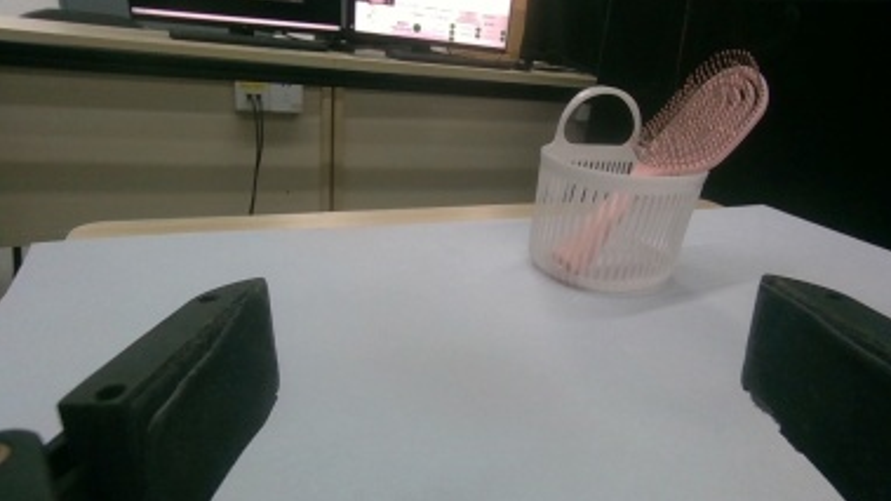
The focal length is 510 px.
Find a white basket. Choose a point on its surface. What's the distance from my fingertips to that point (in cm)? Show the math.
Where the fingertips would meet: pixel (503, 299), depth ≈ 11.4 cm
White basket: pixel (612, 215), depth ≈ 35.8 cm
Forward = object depth - fingertip depth = 35.8 - 11.4 = 24.4 cm
Right of the fingertips ≈ 9.7 cm
Down from the fingertips ≈ -4.3 cm
Distance = sqrt(forward^2 + right^2 + down^2) = sqrt(24.4^2 + 9.7^2 + (-4.3)^2) = 26.6 cm
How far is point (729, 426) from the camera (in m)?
0.265
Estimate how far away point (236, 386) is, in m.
0.078
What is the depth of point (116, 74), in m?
1.200
